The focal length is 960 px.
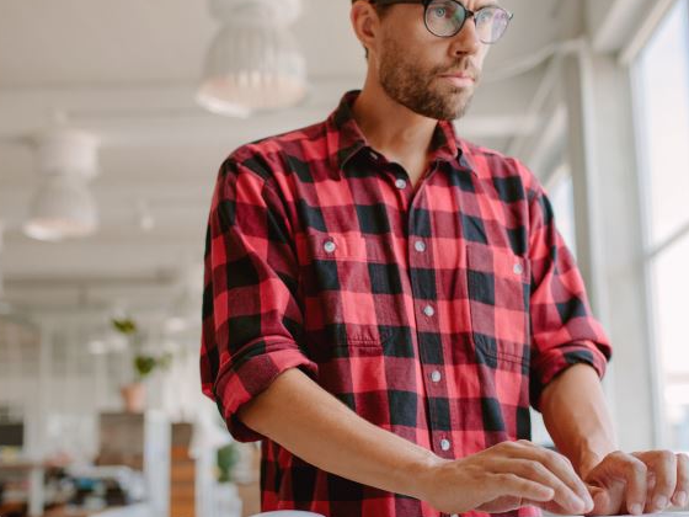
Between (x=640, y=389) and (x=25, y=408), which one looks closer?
(x=640, y=389)

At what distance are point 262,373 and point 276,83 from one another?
106 inches

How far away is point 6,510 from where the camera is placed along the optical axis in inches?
318

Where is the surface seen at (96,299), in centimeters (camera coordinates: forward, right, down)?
(1543, -399, 66)

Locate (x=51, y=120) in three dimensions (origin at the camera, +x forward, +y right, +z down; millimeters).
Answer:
(6360, -1947, -918)

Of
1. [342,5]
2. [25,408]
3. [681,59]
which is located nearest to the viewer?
[681,59]

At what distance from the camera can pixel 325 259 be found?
1.21 metres

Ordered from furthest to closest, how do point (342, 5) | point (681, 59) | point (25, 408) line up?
1. point (25, 408)
2. point (342, 5)
3. point (681, 59)

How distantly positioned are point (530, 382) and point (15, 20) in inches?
191

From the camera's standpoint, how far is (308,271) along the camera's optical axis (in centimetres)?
122

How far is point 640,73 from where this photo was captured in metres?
4.55

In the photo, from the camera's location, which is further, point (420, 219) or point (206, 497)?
point (206, 497)

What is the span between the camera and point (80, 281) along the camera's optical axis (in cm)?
1394

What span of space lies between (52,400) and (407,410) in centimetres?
1649

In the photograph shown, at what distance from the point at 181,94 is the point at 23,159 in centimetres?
207

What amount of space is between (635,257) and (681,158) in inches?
27.8

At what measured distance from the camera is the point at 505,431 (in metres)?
1.25

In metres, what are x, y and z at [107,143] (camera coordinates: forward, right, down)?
(6.62, -1.64, -0.79)

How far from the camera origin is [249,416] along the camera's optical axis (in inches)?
43.3

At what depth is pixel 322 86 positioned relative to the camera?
6.41 metres

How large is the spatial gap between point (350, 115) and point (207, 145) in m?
6.36

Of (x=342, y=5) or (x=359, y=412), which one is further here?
(x=342, y=5)

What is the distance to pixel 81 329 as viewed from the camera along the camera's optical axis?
16794 millimetres
